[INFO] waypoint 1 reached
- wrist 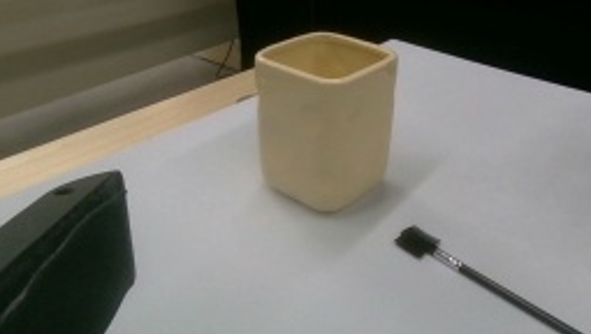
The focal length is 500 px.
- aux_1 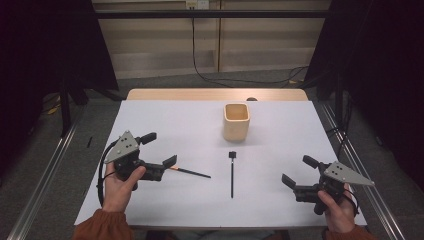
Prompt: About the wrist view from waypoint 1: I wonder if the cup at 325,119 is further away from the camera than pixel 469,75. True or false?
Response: false

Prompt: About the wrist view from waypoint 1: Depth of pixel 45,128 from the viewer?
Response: 153.7 centimeters

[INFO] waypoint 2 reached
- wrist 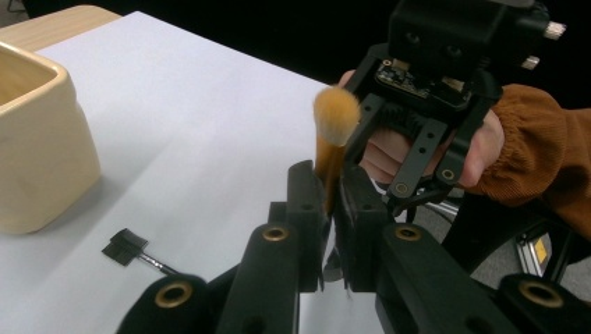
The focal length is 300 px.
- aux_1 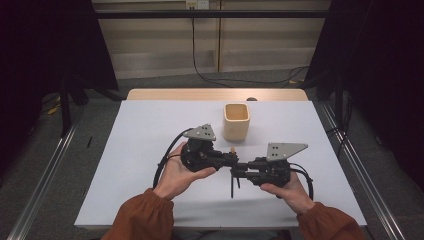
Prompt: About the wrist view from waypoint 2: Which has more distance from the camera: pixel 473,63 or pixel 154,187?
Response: pixel 154,187

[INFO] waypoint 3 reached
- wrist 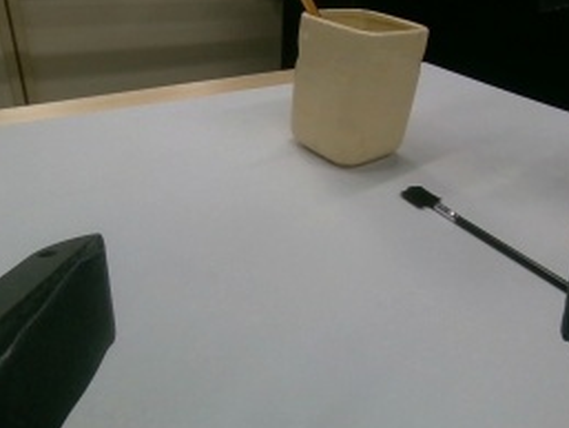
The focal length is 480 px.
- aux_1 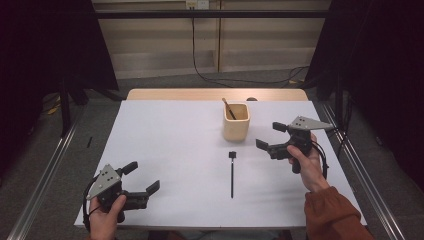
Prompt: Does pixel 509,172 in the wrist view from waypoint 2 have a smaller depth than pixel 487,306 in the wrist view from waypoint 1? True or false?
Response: true

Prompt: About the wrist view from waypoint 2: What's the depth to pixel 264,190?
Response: 31.4 centimeters

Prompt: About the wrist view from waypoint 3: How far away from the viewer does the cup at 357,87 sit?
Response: 36.1 centimeters

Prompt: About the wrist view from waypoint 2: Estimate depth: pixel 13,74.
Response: 21.9 centimeters

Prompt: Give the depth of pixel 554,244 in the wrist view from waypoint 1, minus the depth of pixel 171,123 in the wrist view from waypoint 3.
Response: -10.2 centimeters

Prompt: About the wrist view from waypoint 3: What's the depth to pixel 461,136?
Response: 48.9 centimeters

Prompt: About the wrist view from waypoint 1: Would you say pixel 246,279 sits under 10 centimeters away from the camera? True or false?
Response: false

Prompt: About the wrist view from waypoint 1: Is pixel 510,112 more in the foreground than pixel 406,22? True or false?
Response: true

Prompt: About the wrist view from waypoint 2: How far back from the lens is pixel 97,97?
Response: 34.6 centimeters

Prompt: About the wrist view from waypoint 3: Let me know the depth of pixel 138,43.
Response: 154.4 centimeters

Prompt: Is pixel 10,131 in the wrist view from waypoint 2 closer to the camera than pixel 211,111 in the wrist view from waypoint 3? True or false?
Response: true

